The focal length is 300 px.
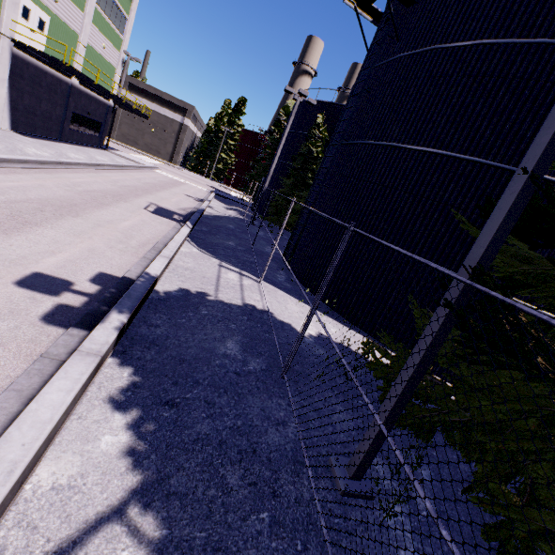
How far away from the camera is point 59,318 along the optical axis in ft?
16.7

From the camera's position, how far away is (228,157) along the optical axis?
6041 centimetres

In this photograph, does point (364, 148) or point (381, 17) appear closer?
point (364, 148)

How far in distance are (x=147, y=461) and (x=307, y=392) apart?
2924 mm

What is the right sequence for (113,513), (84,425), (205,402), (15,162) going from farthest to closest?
(15,162)
(205,402)
(84,425)
(113,513)

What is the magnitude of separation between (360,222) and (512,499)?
8831 millimetres

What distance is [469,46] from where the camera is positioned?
8.55m

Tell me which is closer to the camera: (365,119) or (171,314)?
(171,314)

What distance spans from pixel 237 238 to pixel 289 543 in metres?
14.6

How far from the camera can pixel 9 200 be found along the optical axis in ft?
29.7

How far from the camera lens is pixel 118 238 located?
9.61m

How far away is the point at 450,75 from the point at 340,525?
37.3 feet

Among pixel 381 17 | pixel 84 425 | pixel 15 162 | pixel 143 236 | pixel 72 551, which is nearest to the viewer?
pixel 72 551

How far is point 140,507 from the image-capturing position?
319 cm

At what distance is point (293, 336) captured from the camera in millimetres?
7650

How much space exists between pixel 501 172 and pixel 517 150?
2.06 ft

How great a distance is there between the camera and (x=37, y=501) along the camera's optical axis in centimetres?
292

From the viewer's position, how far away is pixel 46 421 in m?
3.13

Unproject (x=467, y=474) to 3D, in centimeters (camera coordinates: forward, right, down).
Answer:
(521, 330, 342)

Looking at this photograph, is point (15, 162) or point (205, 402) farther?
point (15, 162)

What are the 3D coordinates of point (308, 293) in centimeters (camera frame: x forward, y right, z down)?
(1185, 123, 61)

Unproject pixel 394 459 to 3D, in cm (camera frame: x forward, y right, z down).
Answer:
(485, 190, 293)

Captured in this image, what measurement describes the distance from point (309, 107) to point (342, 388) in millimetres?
29219
